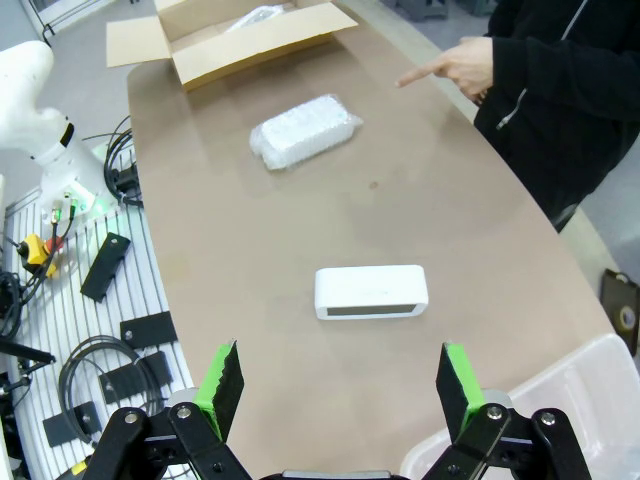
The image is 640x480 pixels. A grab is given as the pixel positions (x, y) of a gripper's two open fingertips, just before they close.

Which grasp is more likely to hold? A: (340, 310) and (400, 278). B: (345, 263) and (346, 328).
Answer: B

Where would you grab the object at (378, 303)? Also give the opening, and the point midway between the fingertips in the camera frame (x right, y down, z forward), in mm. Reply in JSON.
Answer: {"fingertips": [[366, 261], [375, 328]], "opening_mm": 87, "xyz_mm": [63, 57, 443]}

